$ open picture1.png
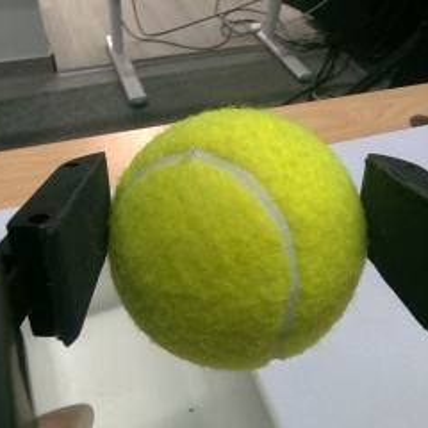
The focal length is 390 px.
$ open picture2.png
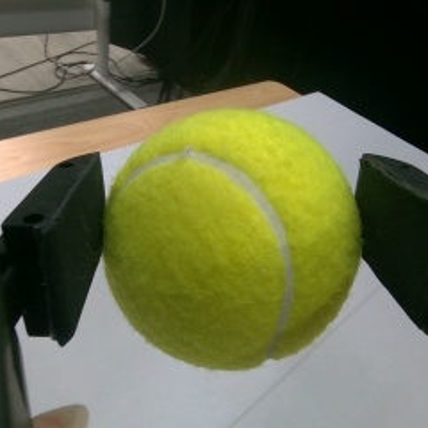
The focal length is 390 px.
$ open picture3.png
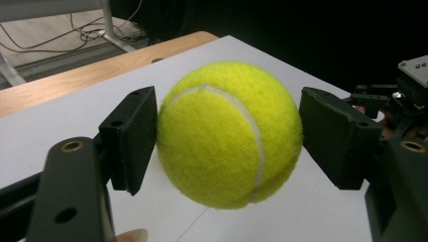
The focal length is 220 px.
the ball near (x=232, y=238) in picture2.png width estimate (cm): 6.5
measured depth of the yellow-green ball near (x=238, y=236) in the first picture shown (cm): 8.3
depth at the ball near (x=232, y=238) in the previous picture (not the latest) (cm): 8.3
